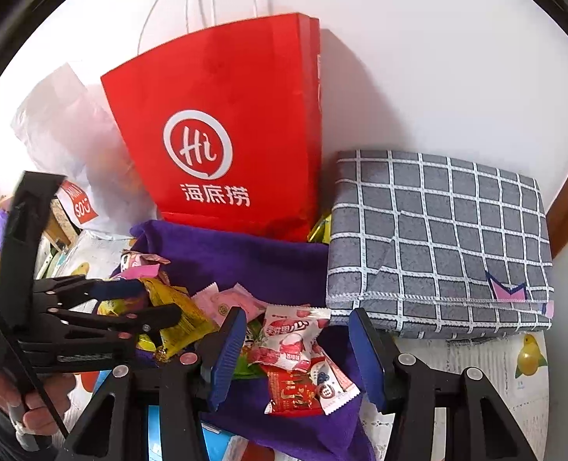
<question>Quick one: point (256, 322) or point (223, 75), which is farther out from the camera? Answer in JSON.</question>
<answer>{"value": "point (256, 322)"}</answer>
<question>Depth to the red-and-white packet at (289, 337), please. (in m) Answer in JSON.</question>
<answer>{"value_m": 0.182}</answer>
<question>Has point (474, 356) got more than 0.092 m of space between it and the camera? Answer in JSON.</question>
<answer>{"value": true}</answer>
<question>what depth is point (215, 270) at
(in m) Answer in JSON.</question>
<answer>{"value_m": 0.299}</answer>
<question>Need depth of point (286, 98) from the camera. (in m) Answer in JSON.</question>
<answer>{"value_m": 0.174}</answer>
<question>Give me the range from the camera to point (225, 426). (in m) Answer in JSON.</question>
<answer>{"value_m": 0.145}</answer>
<question>Please report the distance between the lens and point (402, 330). (in m) Answer in JSON.</question>
<answer>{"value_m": 0.185}</answer>
<question>I need the actual distance from point (474, 356) to the red-and-white packet at (289, 337), not the on-screen one. (in m) Answer in JSON.</question>
<answer>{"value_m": 0.221}</answer>
